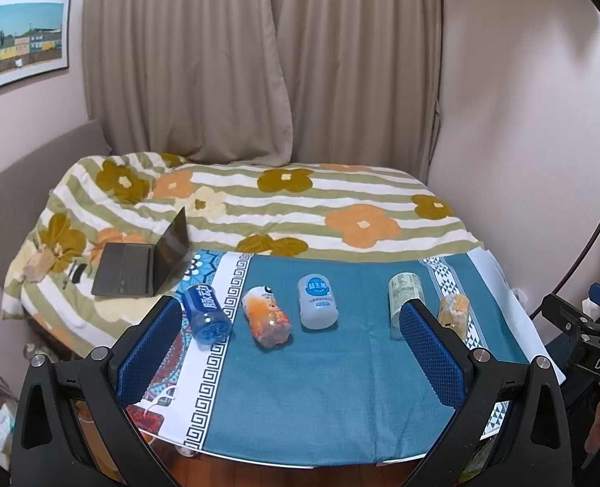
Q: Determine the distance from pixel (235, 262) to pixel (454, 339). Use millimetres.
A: Looks like 503 millimetres.
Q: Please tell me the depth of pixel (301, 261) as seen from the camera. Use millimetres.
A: 561 millimetres from the camera.
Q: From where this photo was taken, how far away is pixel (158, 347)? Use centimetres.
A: About 8.7 centimetres.
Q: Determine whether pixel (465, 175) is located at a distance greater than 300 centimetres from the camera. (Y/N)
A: N
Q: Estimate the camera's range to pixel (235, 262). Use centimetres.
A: Around 54.5 centimetres.
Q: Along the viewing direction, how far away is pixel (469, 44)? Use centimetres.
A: It's 83.6 centimetres away.
